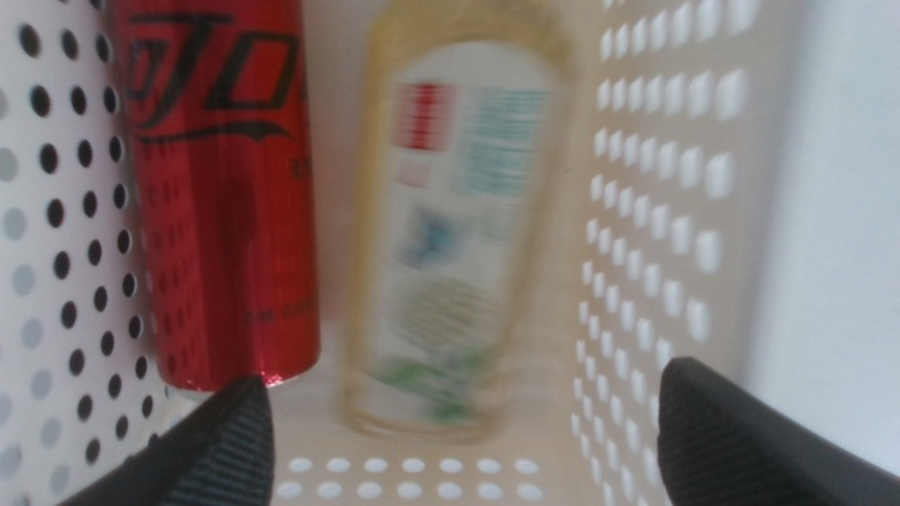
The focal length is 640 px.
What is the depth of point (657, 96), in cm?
18.2
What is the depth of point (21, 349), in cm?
17.7
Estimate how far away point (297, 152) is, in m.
0.206
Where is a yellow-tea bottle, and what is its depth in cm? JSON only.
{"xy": [457, 224], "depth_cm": 21.3}
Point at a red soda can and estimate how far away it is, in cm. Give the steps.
Position in the image: (218, 183)
Edges: (141, 197), (310, 187)
Span in the image = sqrt((310 - 141)^2 + (197 - 187)^2) = 169 px
True span: about 5.2 cm
Distance = focal length * true span / span in the image = 640 * 5.2 / 169 = 19.7 cm
